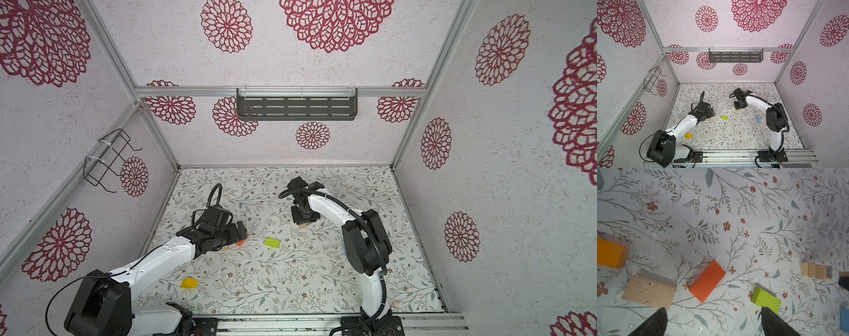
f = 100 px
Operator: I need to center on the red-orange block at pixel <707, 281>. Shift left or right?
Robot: Left.
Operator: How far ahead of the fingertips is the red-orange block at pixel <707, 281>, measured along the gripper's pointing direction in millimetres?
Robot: It's 66 mm.
